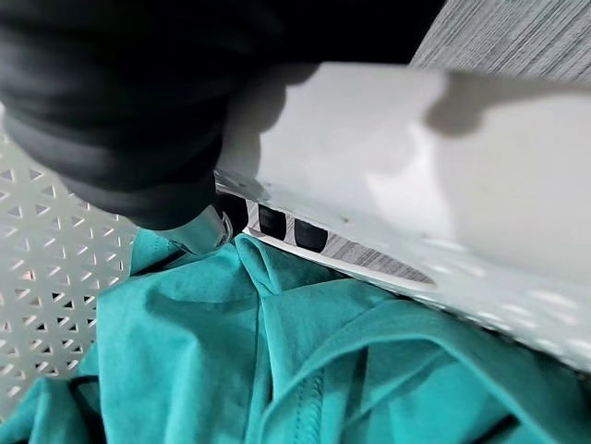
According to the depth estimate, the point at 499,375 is 110 mm from the camera.
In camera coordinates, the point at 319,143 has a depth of 60 mm.
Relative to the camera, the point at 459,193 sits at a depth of 49 mm.
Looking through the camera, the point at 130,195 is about 66 mm away.
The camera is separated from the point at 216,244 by 105 mm.
